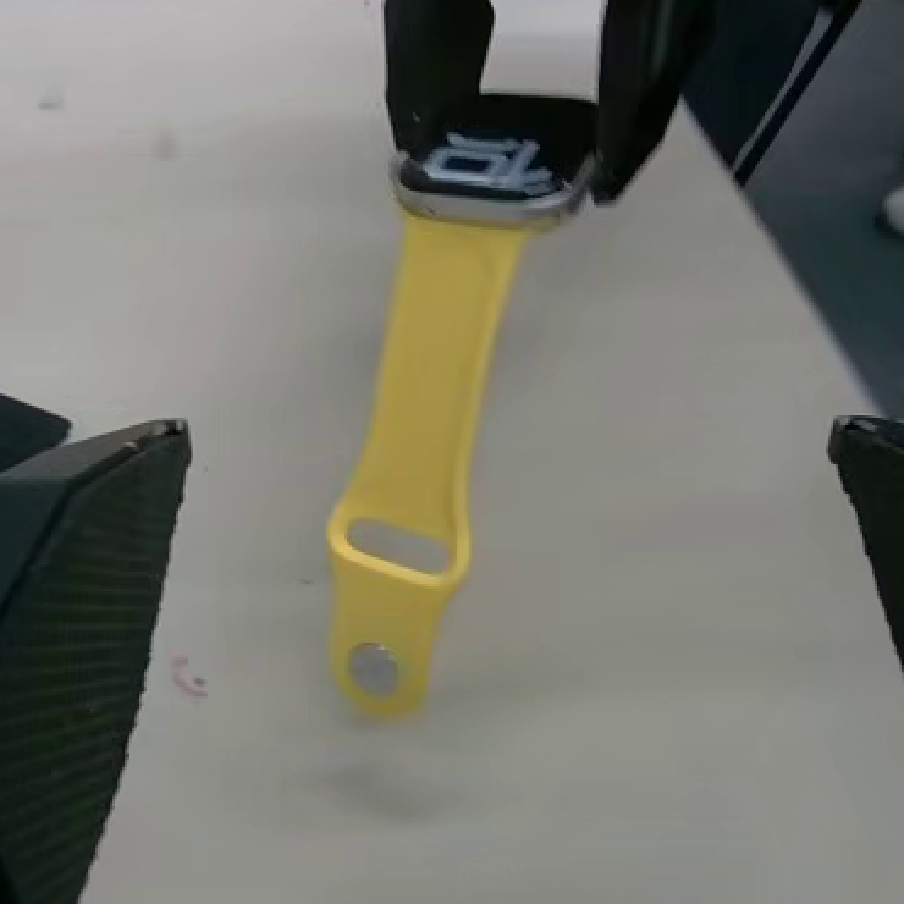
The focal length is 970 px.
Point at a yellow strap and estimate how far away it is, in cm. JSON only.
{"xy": [455, 265], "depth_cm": 18.0}
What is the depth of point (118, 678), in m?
0.080
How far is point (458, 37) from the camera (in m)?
0.208
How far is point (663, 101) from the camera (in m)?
0.172
